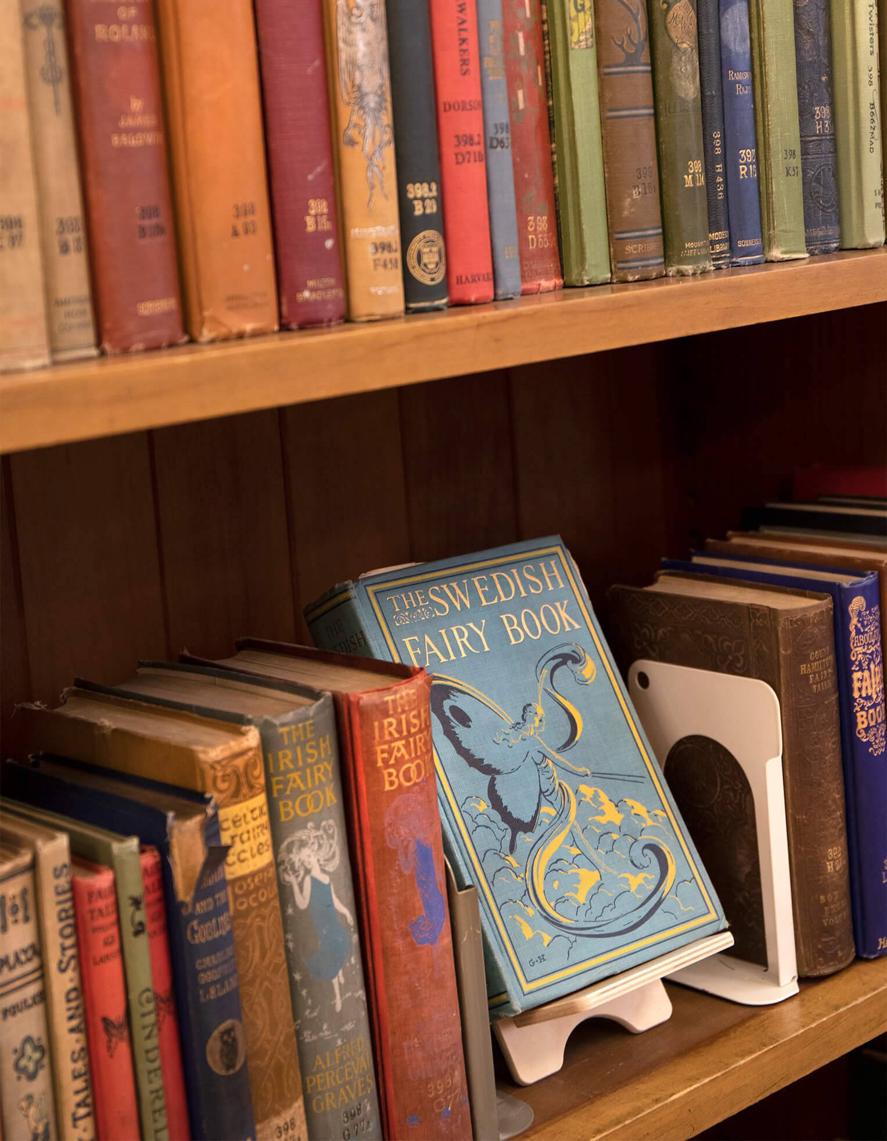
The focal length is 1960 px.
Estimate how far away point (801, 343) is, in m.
1.190
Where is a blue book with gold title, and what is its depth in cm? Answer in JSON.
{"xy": [535, 767], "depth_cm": 95.7}
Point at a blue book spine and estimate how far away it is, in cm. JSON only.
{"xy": [854, 729], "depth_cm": 99.4}
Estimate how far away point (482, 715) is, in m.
0.953
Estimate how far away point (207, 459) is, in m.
1.003
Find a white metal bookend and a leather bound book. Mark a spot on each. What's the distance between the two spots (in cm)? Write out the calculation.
White metal bookend: pixel (761, 767), depth ~ 98.2 cm
Leather bound book: pixel (806, 719), depth ~ 97.8 cm
Offset in the image plane ~ 3.2 cm
Depth offset = 98.2 - 97.8 = 0.4 cm
Total distance = sqrt(offset in the image plane**2 + depth offset**2) = sqrt(3.2**2 + 0.4**2) = 3.2 cm
